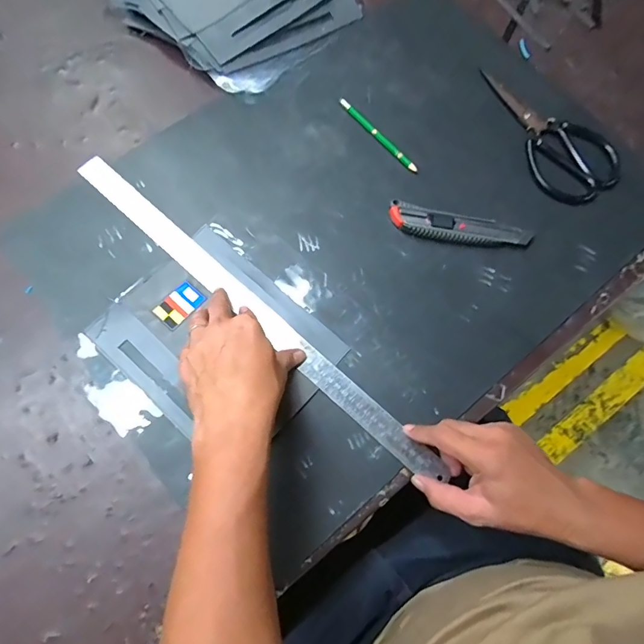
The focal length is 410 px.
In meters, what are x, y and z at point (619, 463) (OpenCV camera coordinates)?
(0.848, 0.403, 1.178)

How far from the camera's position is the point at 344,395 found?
424mm

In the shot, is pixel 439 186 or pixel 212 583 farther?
pixel 439 186

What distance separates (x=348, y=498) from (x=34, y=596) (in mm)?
290

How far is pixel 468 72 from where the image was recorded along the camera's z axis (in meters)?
0.545

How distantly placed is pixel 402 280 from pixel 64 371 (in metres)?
0.369

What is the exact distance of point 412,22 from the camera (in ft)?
1.885

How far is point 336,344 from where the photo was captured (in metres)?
0.440

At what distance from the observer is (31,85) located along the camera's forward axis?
52.0cm

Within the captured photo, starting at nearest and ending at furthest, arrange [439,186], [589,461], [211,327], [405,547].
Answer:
[211,327] < [405,547] < [439,186] < [589,461]

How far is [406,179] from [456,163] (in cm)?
6.6

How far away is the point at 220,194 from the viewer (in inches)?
19.35

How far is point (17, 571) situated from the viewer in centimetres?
36.8

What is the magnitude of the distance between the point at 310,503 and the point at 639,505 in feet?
0.938

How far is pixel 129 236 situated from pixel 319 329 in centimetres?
24.1

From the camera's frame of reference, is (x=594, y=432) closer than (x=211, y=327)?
No

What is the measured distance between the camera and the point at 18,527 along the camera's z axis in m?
0.379

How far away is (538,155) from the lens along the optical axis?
0.519 meters

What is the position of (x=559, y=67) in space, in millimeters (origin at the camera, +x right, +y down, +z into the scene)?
(335, -358, 583)

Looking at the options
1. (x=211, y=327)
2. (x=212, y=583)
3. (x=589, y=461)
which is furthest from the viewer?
(x=589, y=461)

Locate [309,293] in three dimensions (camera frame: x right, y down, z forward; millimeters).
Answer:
(-14, -32, 455)

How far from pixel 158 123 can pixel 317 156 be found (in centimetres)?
20.2
